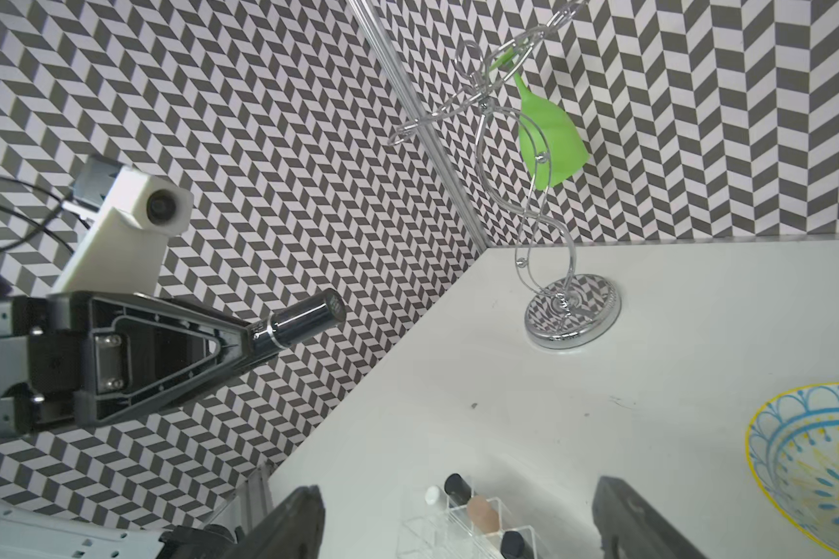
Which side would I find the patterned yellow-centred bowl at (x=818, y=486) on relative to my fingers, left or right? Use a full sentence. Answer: To grasp the patterned yellow-centred bowl at (x=818, y=486), the jaws have to slide right.
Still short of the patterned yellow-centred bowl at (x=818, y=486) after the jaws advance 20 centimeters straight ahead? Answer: no
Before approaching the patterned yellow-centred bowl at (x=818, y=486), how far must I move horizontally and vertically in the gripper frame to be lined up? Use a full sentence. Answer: The in-plane displacement from the gripper axis to the patterned yellow-centred bowl at (x=818, y=486) amounts to 26.7 centimeters right and 12.4 centimeters down.
